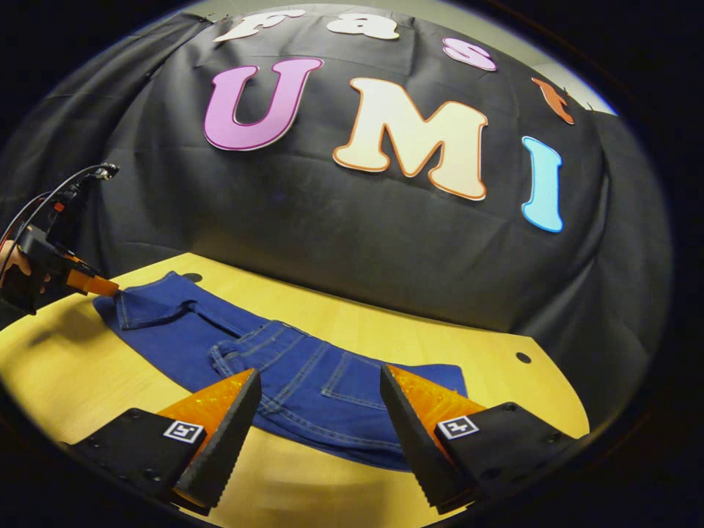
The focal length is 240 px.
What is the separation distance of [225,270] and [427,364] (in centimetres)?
57.2

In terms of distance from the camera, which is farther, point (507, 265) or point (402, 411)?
point (507, 265)

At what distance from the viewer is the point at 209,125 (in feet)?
1.392

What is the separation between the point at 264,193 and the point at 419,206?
360 millimetres

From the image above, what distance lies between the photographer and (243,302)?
1.502 feet

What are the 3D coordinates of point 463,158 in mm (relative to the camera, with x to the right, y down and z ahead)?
(264, -274, 446)

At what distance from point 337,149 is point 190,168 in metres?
0.406

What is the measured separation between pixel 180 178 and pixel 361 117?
20.40 inches

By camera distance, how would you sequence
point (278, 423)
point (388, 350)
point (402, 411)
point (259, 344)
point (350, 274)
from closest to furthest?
point (402, 411), point (278, 423), point (259, 344), point (388, 350), point (350, 274)

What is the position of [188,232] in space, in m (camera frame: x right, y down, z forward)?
(-0.474, -0.111, 0.557)

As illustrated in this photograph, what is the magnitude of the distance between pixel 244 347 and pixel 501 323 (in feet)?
2.213

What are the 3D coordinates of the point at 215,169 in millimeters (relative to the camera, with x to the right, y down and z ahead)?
(-338, -280, 480)

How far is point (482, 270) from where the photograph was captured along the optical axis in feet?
1.723

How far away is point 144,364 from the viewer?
0.196 meters

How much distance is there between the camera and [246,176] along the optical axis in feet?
1.605

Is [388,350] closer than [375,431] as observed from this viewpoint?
No

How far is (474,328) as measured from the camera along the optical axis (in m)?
0.590

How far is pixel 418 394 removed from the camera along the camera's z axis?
0.101m

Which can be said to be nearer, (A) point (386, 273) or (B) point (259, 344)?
(B) point (259, 344)

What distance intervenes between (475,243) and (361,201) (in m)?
0.293

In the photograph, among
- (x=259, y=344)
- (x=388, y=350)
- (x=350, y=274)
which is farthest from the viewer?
(x=350, y=274)

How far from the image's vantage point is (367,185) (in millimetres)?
487

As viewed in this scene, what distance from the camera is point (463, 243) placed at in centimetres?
50.9
